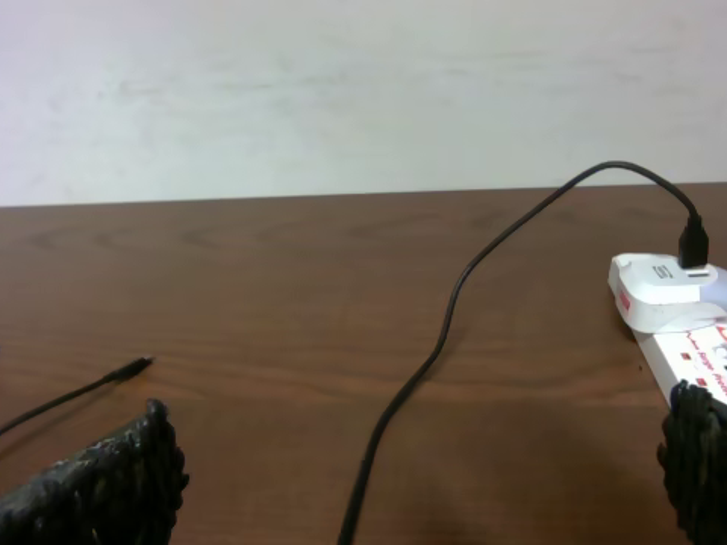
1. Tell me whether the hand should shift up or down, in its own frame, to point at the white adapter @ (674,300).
down
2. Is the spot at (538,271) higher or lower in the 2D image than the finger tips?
higher
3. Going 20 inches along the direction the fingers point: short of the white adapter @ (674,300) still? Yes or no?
no
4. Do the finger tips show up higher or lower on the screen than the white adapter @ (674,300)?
lower
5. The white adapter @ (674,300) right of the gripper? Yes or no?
yes
